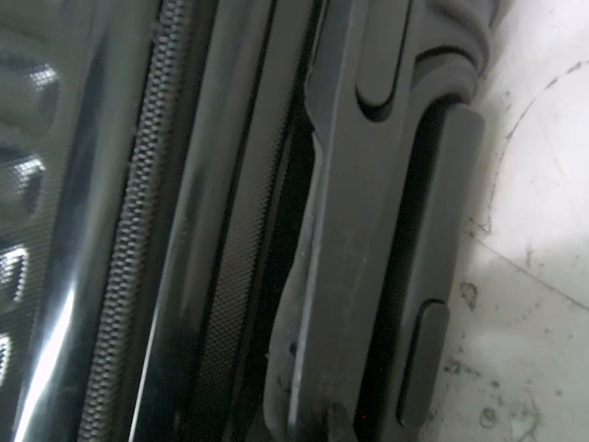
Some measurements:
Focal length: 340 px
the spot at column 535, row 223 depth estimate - 111mm.
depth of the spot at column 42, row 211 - 77mm.
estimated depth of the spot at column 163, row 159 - 75mm.
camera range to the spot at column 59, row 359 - 72mm.
